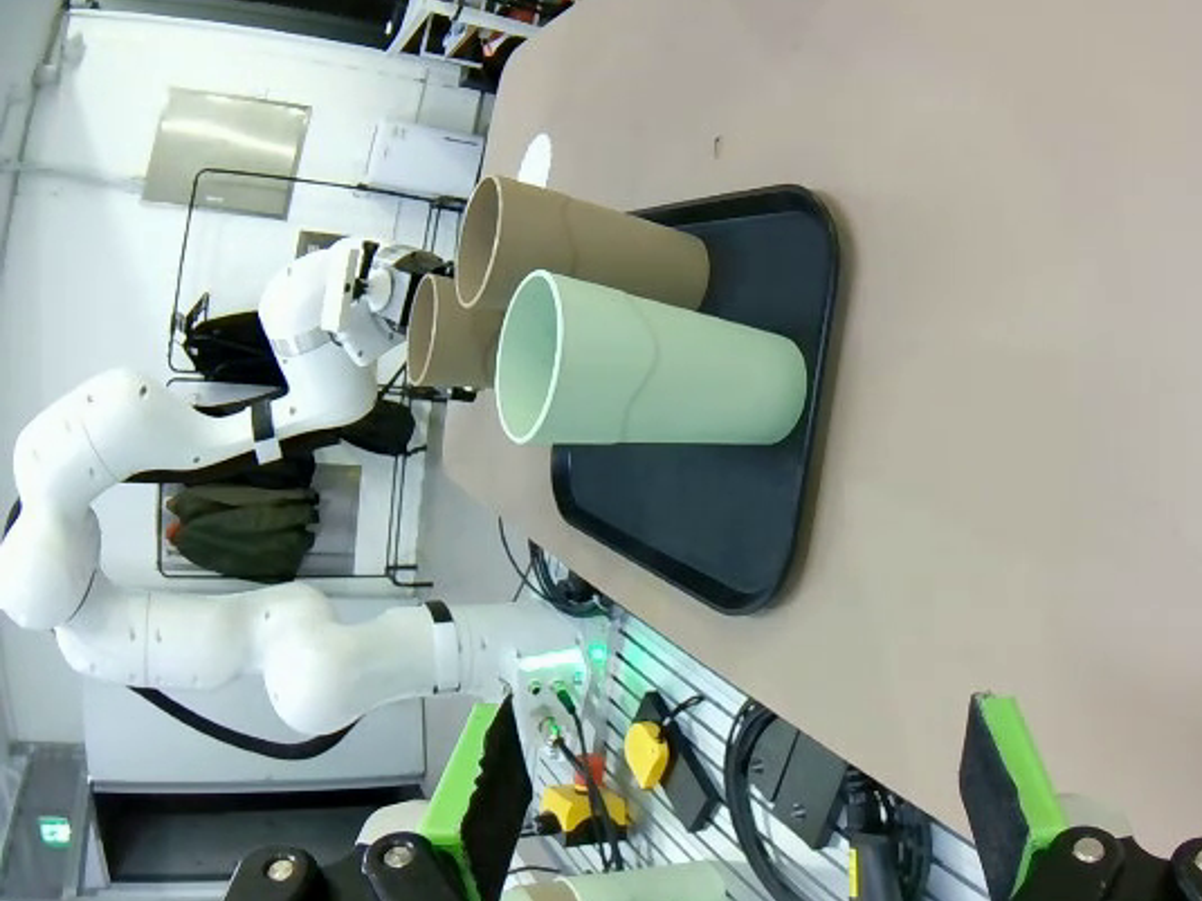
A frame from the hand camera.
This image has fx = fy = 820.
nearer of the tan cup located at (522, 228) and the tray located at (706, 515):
The tan cup.
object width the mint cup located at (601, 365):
7.1 centimetres.
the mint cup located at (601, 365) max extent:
17.0 centimetres.
